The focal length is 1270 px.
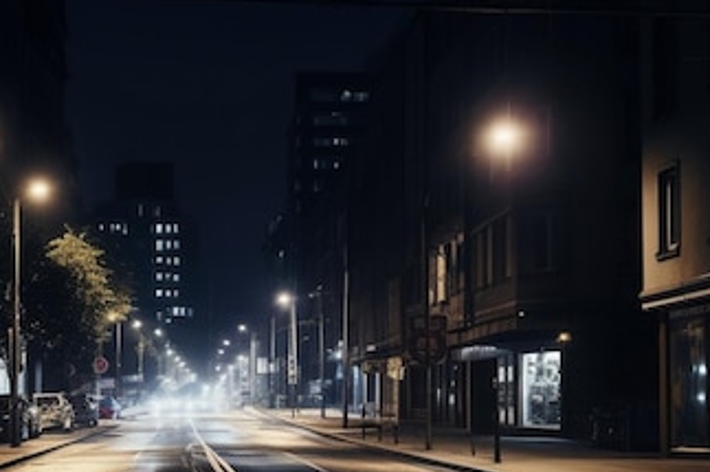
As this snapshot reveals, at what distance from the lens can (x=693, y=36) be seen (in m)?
30.2

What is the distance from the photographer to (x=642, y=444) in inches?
1371

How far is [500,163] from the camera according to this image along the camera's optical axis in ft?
148

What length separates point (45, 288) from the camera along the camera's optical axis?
54.7m

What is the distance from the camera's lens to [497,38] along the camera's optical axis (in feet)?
150

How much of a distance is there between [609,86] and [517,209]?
5023 millimetres

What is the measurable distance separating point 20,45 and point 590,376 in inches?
1897

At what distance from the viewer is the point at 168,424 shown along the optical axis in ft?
225

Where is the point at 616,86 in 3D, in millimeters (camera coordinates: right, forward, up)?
(8574, 42602, 4886)

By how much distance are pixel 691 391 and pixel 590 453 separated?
4275 mm

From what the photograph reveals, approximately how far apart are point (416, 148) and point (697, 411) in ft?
119

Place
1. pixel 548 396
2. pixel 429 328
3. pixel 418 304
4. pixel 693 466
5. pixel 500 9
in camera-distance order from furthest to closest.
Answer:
1. pixel 418 304
2. pixel 548 396
3. pixel 429 328
4. pixel 693 466
5. pixel 500 9

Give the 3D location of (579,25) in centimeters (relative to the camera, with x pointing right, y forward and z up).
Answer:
(737, 4281, 693)

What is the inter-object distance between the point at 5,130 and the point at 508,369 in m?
34.1

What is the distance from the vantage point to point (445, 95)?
2264 inches

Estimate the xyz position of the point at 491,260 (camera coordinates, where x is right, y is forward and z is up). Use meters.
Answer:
(4.93, 46.37, -0.89)

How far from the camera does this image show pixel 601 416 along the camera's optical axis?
37103mm

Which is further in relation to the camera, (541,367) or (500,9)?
(541,367)

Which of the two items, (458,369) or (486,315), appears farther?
(458,369)

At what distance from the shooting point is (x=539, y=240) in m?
42.3

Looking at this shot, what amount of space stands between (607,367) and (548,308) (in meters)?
2.69

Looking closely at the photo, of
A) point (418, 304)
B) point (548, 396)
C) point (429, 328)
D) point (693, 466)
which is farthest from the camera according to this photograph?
point (418, 304)
